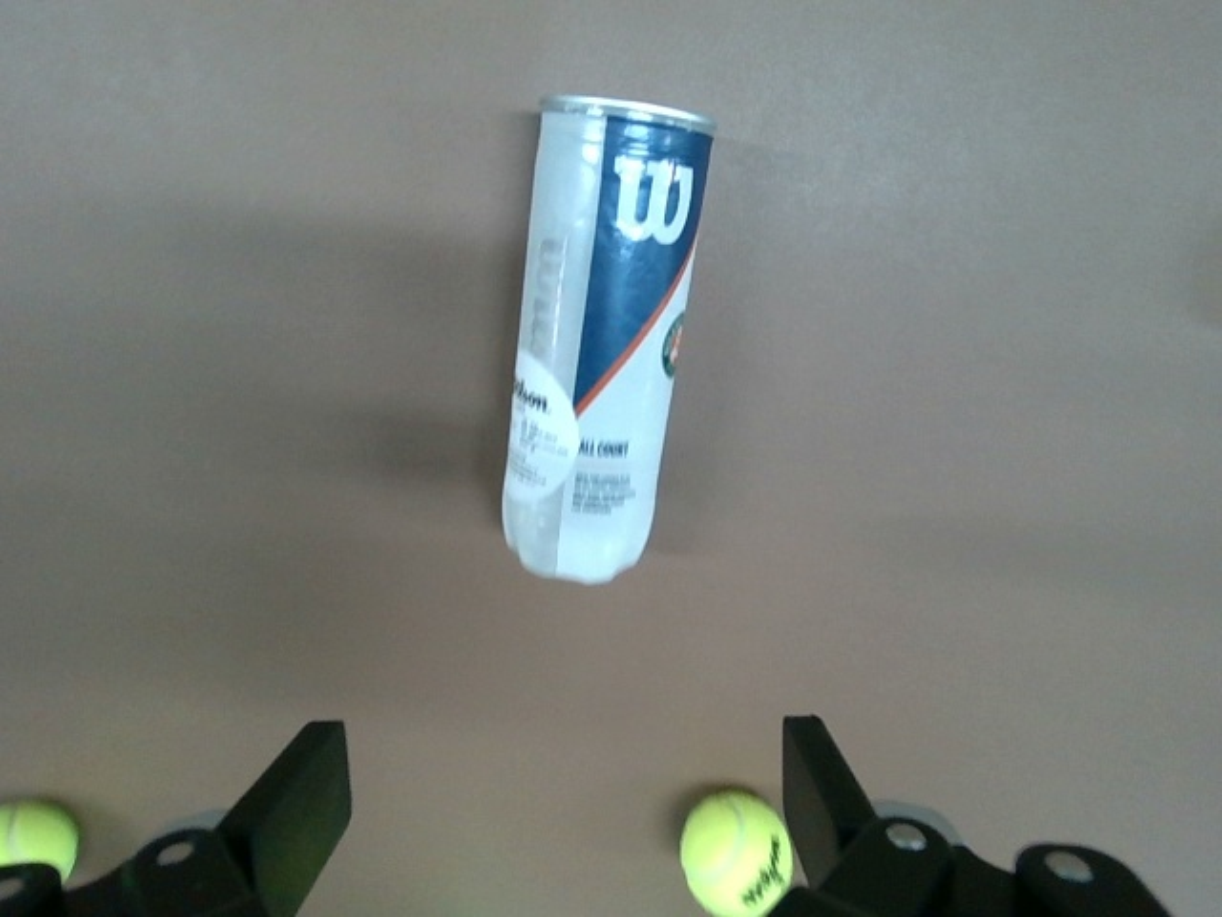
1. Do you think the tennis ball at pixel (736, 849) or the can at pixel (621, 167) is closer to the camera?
the can
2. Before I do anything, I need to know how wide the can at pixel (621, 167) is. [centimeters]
7 cm
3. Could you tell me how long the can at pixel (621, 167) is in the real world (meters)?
0.20 m
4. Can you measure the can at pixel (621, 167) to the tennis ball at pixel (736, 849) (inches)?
15 in
